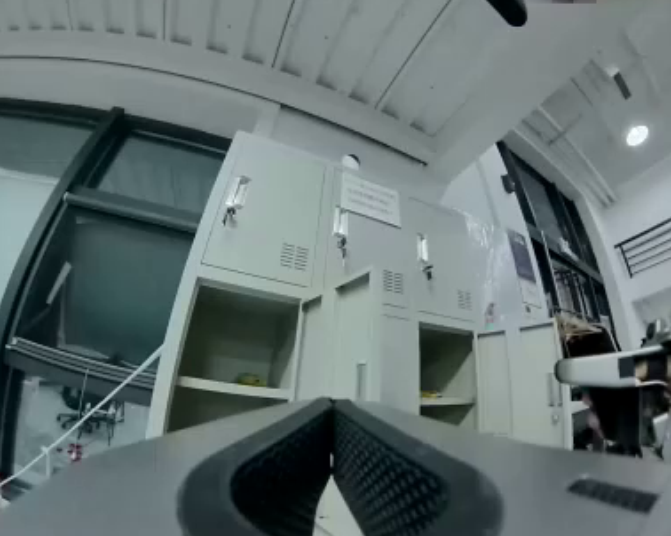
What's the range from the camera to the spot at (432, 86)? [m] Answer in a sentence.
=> The distance between the lens and the spot at (432, 86) is 1.50 meters.
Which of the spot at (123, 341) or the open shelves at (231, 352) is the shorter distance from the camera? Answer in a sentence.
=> Of the spot at (123, 341) and the open shelves at (231, 352), the camera is closer to the open shelves at (231, 352).
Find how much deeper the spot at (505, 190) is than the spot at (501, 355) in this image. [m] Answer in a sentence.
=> The distance from the camera to the spot at (505, 190) exceeds that to the spot at (501, 355) by 1.65 meters.
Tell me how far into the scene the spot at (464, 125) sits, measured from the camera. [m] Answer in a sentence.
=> The picture puts the spot at (464, 125) at a depth of 1.56 meters.
